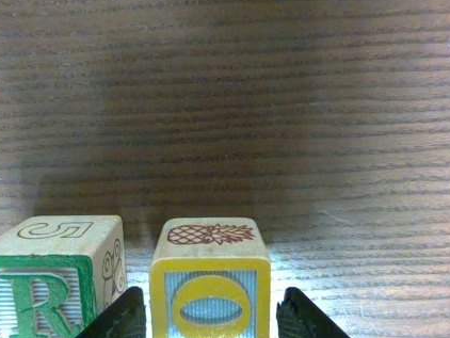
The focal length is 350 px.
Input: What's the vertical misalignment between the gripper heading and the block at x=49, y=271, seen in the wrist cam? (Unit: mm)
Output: Relative to where the jaws point in the wrist view, the block at x=49, y=271 is 17 mm up.
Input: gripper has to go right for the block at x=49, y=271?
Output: nope
